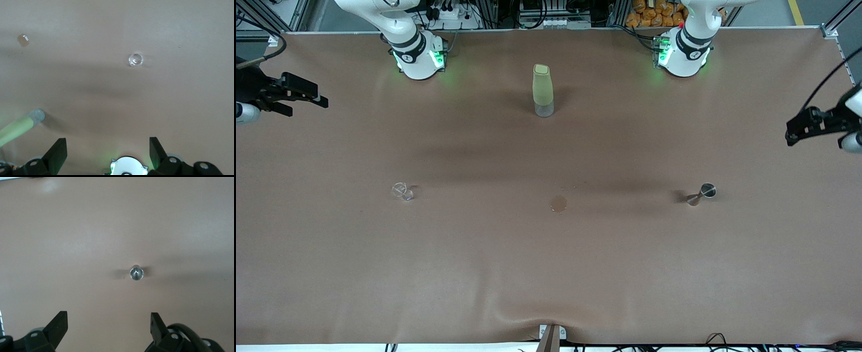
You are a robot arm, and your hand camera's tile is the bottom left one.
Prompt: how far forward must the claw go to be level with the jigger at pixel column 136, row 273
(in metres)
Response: That'd be 0.349 metres.

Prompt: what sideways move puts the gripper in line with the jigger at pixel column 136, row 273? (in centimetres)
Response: From here, 7.6 centimetres right.

